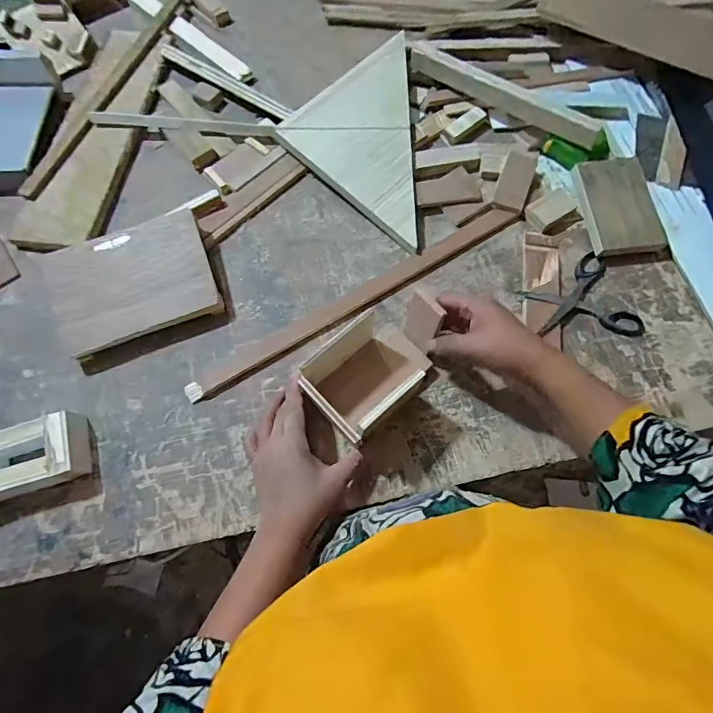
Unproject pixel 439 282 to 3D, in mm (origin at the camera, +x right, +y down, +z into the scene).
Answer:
(103, -92, 529)

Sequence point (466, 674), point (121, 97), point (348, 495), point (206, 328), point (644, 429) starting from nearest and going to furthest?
1. point (466, 674)
2. point (644, 429)
3. point (348, 495)
4. point (206, 328)
5. point (121, 97)

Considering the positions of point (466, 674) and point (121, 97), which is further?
point (121, 97)

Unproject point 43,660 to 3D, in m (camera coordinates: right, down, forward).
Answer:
(-0.872, 0.848, 1.191)

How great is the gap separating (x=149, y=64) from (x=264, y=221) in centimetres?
33.4

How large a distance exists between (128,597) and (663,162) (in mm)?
1469

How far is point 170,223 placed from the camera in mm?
510

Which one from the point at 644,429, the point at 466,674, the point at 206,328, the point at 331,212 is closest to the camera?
the point at 466,674

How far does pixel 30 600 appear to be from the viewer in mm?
1201

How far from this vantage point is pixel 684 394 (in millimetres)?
481

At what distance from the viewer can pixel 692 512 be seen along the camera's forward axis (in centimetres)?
29.7

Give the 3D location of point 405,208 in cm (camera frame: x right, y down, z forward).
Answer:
(6.1, -18.5, 53.4)

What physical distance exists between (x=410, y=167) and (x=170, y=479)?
0.47 meters

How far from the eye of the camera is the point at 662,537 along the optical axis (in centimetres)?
23.0

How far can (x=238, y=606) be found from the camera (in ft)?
1.14

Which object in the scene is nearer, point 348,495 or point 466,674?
point 466,674

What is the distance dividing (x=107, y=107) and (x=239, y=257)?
31.7 centimetres

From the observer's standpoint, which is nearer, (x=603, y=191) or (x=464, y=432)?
(x=464, y=432)

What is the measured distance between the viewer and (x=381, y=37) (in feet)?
2.20

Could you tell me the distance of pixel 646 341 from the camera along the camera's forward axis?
1.634 feet

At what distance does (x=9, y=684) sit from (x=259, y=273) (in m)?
1.39

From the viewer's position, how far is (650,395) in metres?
0.48

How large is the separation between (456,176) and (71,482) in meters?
0.59
